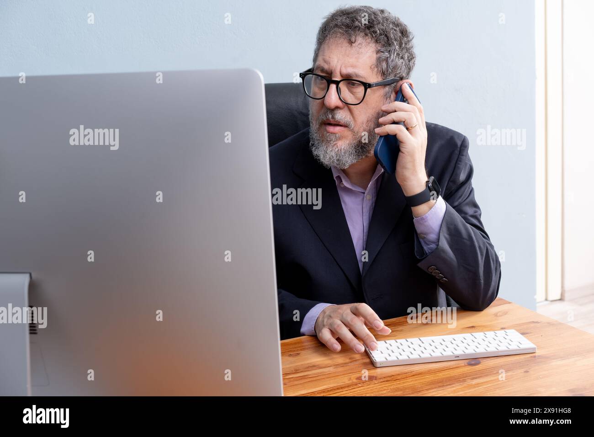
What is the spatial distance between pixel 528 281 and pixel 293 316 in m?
1.85

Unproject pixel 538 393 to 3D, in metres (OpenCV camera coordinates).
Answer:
(0.36, 0.26, 0.75)

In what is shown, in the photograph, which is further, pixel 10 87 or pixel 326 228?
pixel 326 228

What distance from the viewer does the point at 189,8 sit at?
1843 mm

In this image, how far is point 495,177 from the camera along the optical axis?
7.84ft

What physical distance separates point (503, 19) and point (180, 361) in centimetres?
226

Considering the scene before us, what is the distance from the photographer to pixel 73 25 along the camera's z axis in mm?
1769

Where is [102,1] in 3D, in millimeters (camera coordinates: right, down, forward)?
(-686, -764, 1773)

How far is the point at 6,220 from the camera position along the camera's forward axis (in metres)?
0.53

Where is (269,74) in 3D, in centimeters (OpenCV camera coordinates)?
(-11, -56, 197)

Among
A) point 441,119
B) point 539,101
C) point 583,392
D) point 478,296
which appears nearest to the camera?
point 583,392

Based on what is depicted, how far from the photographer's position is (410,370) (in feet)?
2.74

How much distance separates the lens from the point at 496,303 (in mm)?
1180

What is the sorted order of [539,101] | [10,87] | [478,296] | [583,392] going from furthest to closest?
[539,101]
[478,296]
[583,392]
[10,87]

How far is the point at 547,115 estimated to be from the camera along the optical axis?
303 centimetres

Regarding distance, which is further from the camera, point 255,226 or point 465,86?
point 465,86

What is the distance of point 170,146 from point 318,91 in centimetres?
85

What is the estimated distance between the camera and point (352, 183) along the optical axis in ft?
4.57

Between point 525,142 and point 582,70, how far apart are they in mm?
1075

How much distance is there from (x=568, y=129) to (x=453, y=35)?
1.33 metres

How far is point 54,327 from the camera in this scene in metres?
0.55
